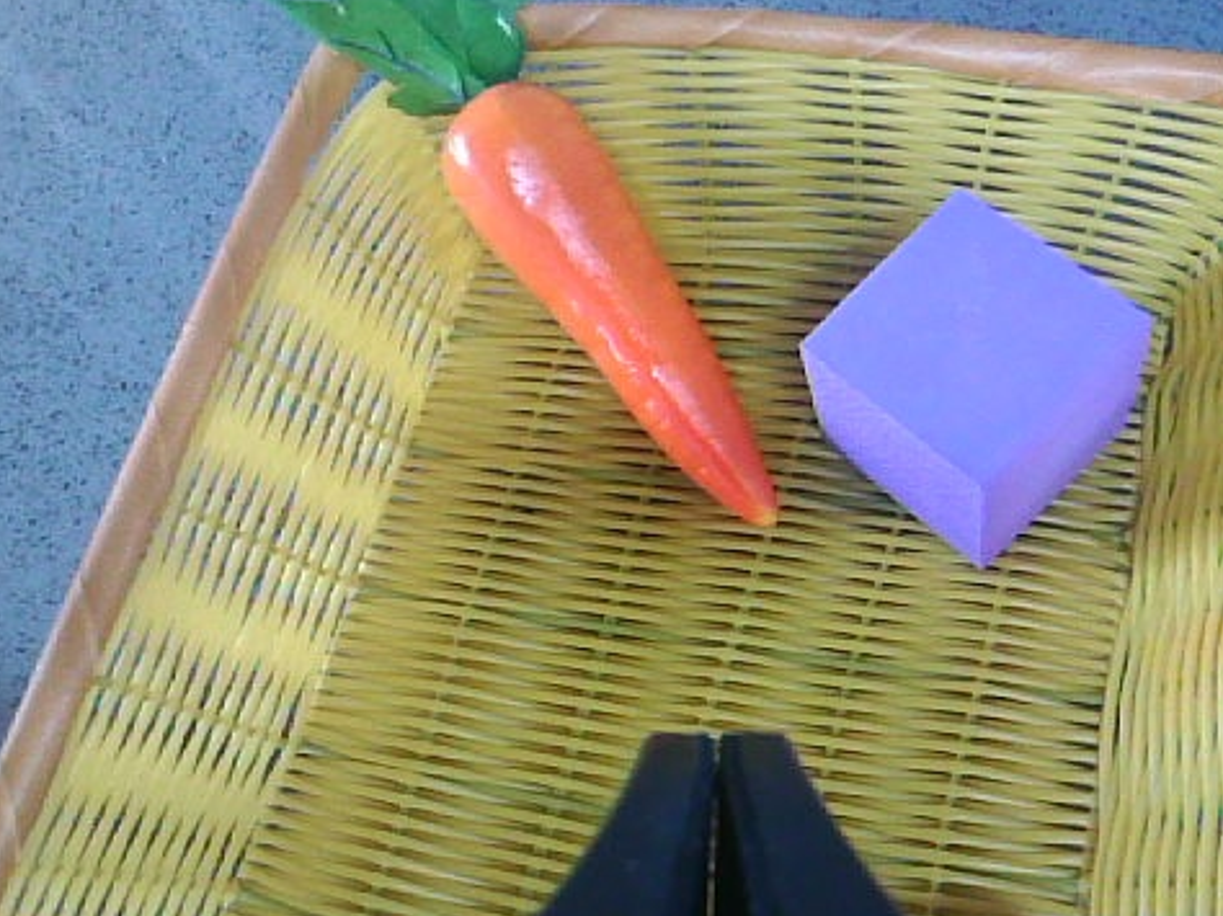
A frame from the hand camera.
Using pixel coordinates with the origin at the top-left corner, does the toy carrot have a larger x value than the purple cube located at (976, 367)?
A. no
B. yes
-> A. no
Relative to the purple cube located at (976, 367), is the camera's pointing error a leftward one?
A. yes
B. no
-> A. yes
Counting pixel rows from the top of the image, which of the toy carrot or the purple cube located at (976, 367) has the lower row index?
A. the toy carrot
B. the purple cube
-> A. the toy carrot
